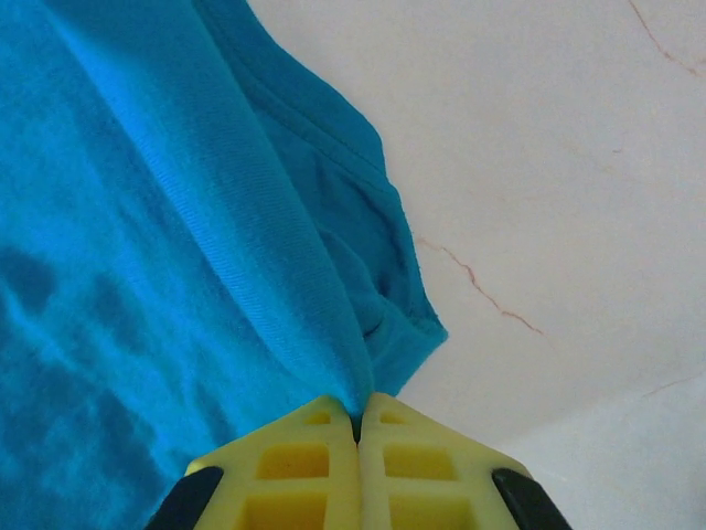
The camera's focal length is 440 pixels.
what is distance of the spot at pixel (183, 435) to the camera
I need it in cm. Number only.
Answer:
13.6
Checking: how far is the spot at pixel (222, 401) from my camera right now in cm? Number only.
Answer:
13.8
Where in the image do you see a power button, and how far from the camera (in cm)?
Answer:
not in frame
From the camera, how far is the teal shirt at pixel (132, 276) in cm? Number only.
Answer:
13.4
